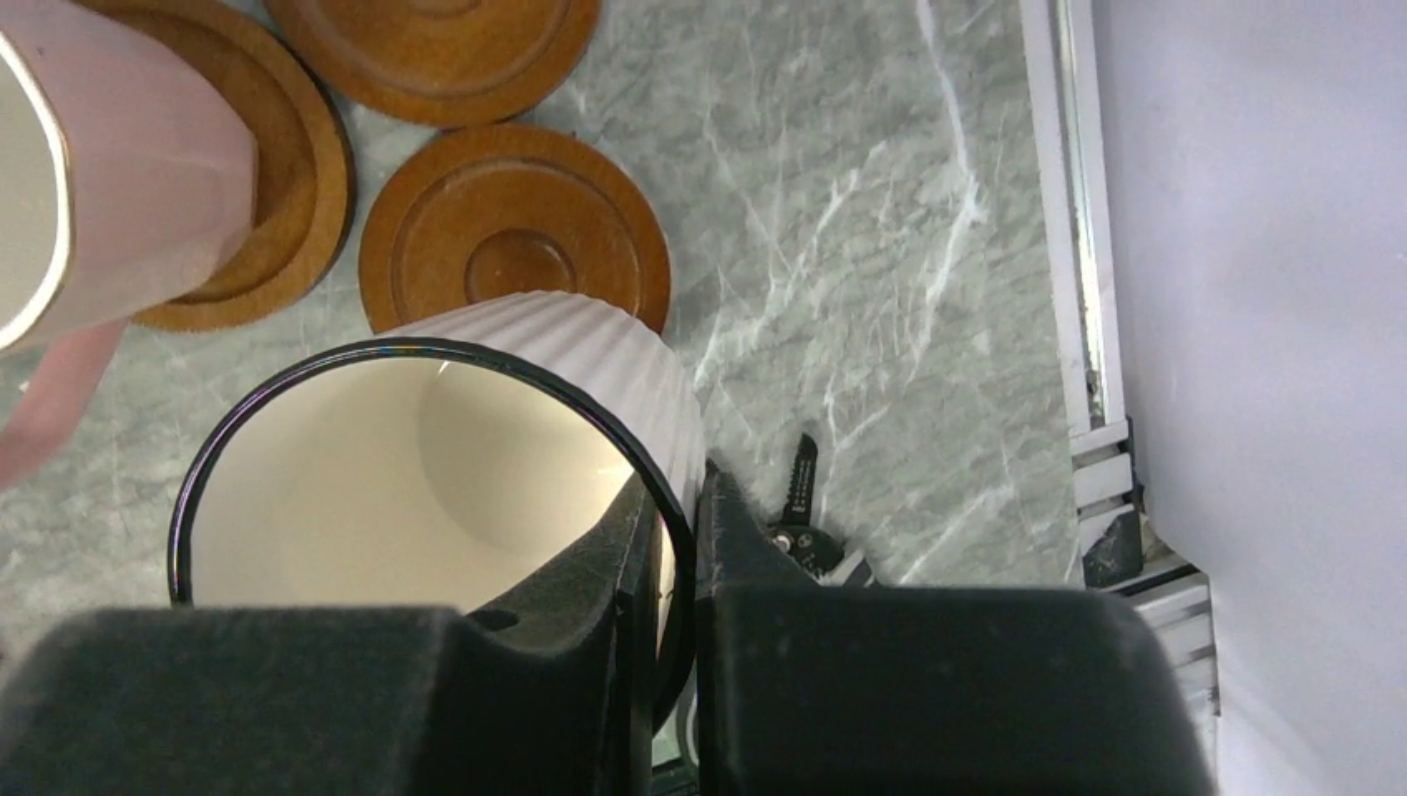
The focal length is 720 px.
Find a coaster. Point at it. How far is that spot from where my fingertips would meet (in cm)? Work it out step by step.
Where the fingertips would meet: pixel (688, 485), depth: about 14.9 cm
Coaster: pixel (510, 214), depth: about 25.4 cm
Forward = object depth - fingertip depth = 25.4 - 14.9 = 10.5 cm
Right of the fingertips: about -6.7 cm
Down from the fingertips: about -8.2 cm
Straight-line distance = sqrt(forward^2 + right^2 + down^2) = sqrt(10.5^2 + (-6.7)^2 + (-8.2)^2) = 14.9 cm
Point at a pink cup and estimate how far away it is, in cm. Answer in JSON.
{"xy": [130, 156], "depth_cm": 15.2}
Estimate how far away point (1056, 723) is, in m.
0.030
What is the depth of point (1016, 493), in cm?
33.4
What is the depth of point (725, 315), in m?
0.286
